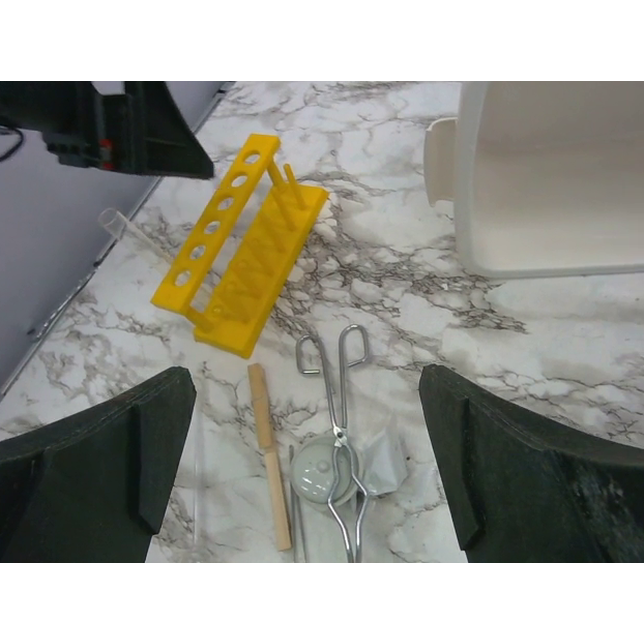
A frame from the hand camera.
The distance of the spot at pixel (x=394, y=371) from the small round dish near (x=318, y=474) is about twelve centimetres.
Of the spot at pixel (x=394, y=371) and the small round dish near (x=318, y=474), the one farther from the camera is the spot at pixel (x=394, y=371).
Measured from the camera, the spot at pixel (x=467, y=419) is ten centimetres away.
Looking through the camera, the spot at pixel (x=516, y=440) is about eight centimetres away.
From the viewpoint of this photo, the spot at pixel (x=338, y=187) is fifty-two centimetres away.
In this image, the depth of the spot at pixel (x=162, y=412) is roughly twelve centimetres.
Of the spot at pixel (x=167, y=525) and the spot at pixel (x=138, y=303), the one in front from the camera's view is the spot at pixel (x=167, y=525).
